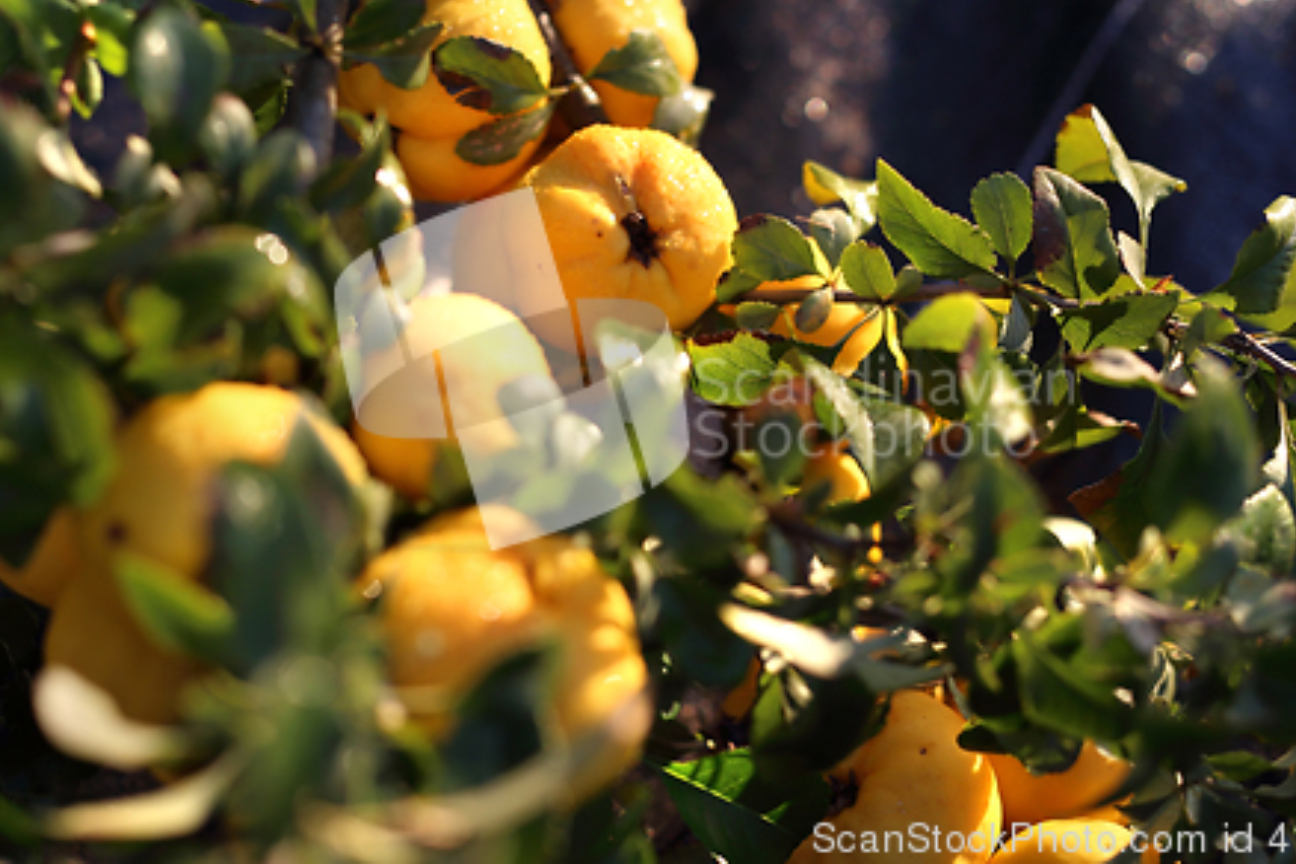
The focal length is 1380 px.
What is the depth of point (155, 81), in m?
0.213
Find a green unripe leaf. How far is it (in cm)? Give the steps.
Pixel: (930, 229)
Edges: (877, 187), (989, 270)
Apparent size = sqrt((989 - 877)^2 + (270 - 187)^2) = 139 px
True size: about 3.0 cm
Depth = focal length * true size / apparent size = 1380 * 3.0 / 139 = 29.8 cm
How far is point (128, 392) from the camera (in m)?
0.206
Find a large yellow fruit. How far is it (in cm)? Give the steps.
Pixel: (504, 619)
Edges: (383, 554), (646, 708)
Apparent size = sqrt((646 - 383)^2 + (708 - 554)^2) = 305 px
True size: about 4.6 cm
Depth = focal length * true size / apparent size = 1380 * 4.6 / 305 = 20.8 cm
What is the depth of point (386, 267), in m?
0.236
